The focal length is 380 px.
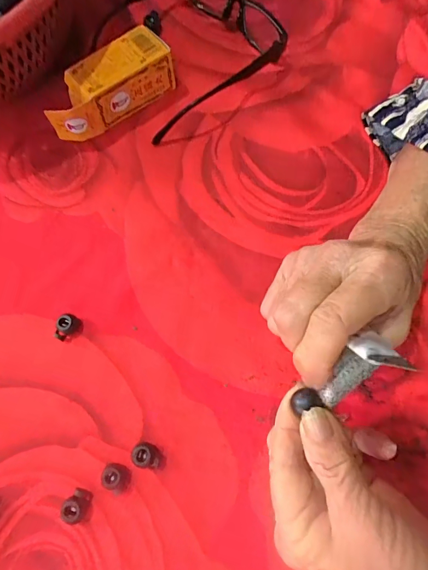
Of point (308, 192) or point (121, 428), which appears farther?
point (308, 192)

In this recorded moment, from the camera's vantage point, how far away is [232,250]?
0.297m

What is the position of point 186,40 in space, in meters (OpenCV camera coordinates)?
(-0.026, -0.231, 0.359)

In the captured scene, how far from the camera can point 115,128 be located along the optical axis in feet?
1.100

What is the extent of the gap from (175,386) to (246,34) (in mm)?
328

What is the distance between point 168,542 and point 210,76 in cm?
37.5

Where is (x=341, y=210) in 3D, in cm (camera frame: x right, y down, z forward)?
(10.1, -5.9, 30.3)

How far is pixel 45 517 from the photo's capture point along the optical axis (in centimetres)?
24.7

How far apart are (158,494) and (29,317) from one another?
15.6 centimetres

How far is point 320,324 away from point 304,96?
0.247 m

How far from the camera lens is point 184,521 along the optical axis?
245mm

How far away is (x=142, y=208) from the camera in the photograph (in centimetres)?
30.9

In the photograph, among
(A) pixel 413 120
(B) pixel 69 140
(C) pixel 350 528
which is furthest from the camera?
(B) pixel 69 140

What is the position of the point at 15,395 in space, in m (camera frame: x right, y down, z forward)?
(-0.139, 0.078, 0.267)

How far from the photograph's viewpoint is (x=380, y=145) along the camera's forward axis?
314 mm

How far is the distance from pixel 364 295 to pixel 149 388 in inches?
6.44

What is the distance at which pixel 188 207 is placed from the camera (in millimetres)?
308

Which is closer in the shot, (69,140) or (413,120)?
(413,120)

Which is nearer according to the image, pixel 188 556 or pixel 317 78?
pixel 188 556

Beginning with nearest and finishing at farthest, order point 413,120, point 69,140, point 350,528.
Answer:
point 350,528
point 413,120
point 69,140

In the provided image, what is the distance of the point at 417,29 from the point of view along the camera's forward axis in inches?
13.49

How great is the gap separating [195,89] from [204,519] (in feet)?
1.139

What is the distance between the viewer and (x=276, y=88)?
336mm
